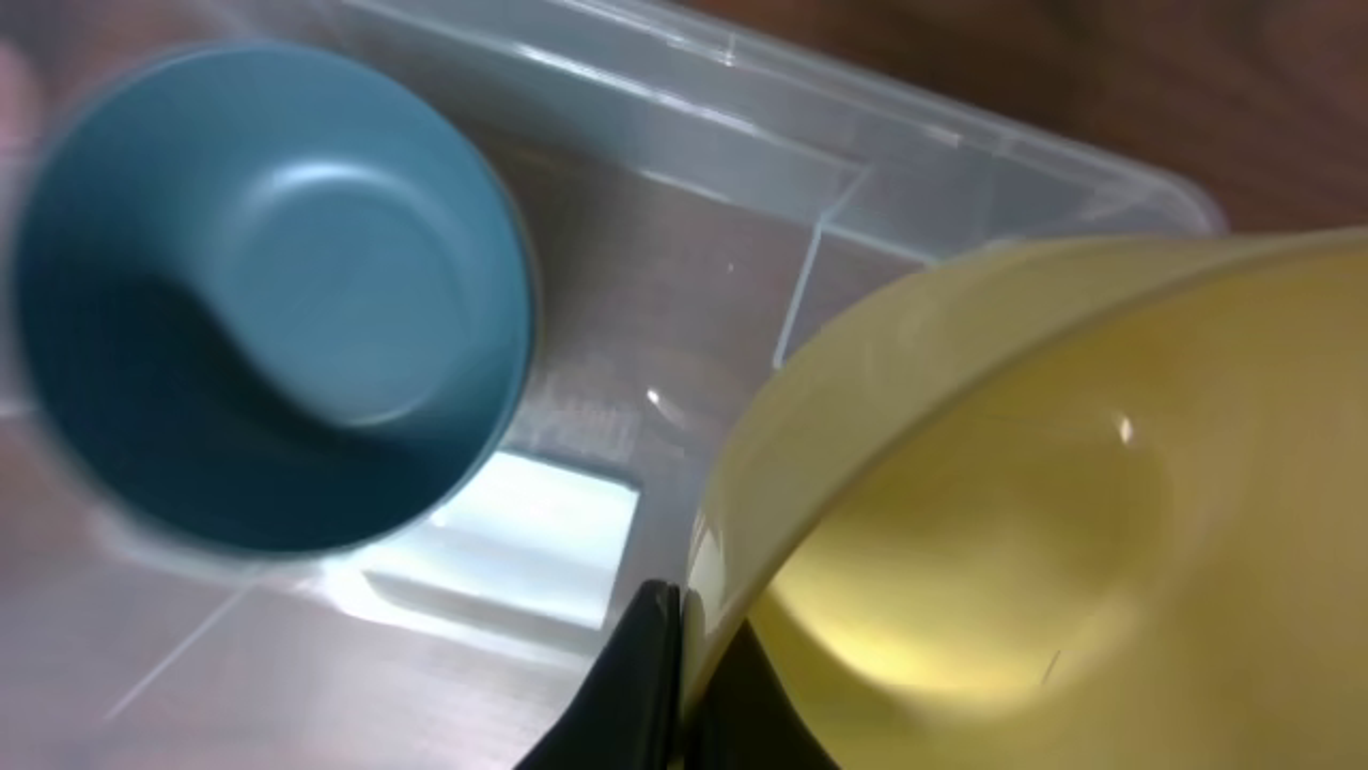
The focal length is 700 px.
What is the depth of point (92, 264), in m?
0.239
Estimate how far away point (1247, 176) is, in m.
0.327
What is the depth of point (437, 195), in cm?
27.1
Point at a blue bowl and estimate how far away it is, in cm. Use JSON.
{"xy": [272, 285], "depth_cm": 28.5}
